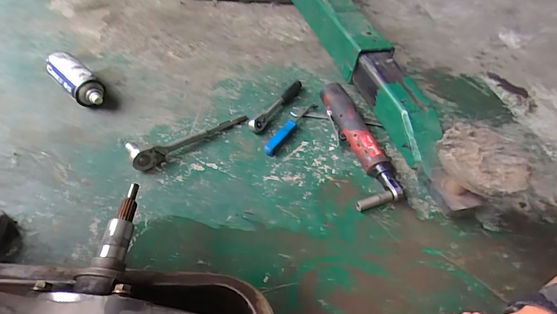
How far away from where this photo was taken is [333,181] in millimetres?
618

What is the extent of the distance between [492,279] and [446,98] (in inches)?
18.20

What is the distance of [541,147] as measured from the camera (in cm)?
73.2

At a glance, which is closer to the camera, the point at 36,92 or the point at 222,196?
the point at 222,196

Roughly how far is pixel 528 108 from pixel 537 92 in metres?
0.087

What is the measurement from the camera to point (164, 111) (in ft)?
2.317

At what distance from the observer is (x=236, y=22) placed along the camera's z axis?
3.248 ft

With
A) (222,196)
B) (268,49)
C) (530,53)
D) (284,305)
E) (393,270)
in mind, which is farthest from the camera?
(530,53)

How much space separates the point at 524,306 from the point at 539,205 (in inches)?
17.60

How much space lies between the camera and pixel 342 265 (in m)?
0.508

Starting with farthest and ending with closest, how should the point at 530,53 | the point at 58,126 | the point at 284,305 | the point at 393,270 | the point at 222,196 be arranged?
the point at 530,53
the point at 58,126
the point at 222,196
the point at 393,270
the point at 284,305

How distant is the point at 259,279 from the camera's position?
48.0 cm

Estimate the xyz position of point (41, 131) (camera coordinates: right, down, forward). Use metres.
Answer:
(-0.453, -0.048, 0.637)

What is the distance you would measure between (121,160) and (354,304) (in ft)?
1.516

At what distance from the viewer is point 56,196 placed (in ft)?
1.782

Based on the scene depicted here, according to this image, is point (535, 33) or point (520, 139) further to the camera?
point (535, 33)

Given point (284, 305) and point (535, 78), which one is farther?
point (535, 78)

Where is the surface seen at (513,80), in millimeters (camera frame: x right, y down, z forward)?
(642, -209, 912)

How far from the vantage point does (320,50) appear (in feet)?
3.009

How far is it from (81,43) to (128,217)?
2.194 ft

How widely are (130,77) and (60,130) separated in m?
0.202

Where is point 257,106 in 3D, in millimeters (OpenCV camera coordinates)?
(-46, -111, 736)

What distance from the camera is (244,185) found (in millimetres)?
591
